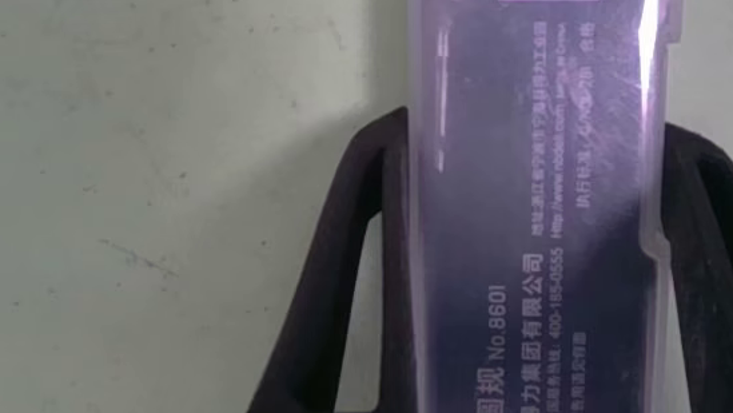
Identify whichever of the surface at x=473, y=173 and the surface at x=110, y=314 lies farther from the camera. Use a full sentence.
Between the surface at x=473, y=173 and the surface at x=110, y=314, the more distant from the lens is the surface at x=110, y=314.
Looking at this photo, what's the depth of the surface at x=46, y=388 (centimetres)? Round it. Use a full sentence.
From where the picture was taken, the surface at x=46, y=388 is about 15cm away.
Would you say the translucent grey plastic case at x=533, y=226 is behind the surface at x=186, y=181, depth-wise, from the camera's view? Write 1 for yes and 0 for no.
0
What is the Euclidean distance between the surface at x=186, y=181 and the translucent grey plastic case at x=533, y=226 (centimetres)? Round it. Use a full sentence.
The surface at x=186, y=181 and the translucent grey plastic case at x=533, y=226 sit about 6cm from each other.
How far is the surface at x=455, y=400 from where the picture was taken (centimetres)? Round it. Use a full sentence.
Seen from the camera, the surface at x=455, y=400 lies at a depth of 12cm.
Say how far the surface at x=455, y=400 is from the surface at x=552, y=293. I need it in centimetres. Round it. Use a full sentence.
Measured point to point, the surface at x=455, y=400 and the surface at x=552, y=293 are 2cm apart.
